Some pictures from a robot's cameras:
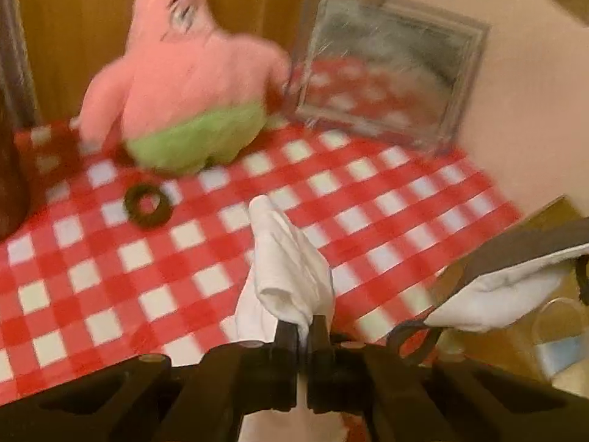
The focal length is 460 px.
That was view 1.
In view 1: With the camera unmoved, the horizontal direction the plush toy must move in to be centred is right.
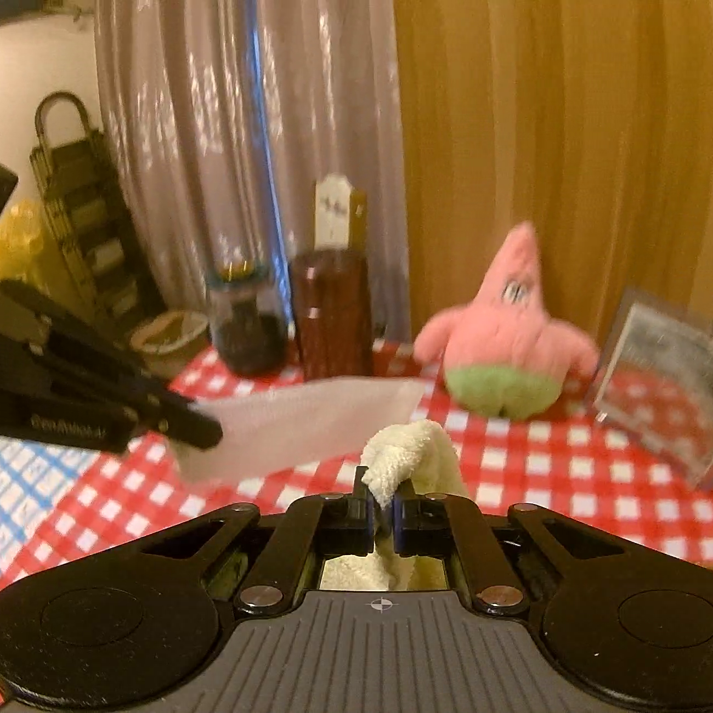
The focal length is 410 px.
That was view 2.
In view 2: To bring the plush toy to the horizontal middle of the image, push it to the left.
